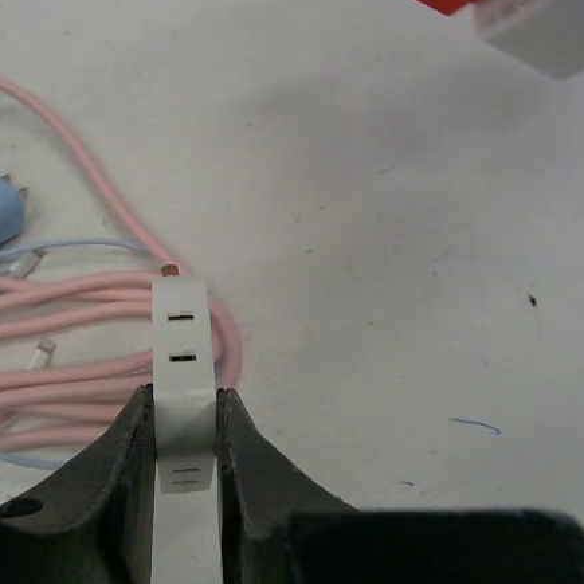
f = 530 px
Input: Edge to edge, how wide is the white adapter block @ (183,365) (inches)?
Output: 0.6
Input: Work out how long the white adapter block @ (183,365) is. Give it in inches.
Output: 2.5
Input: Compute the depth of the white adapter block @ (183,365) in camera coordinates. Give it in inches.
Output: 5.4
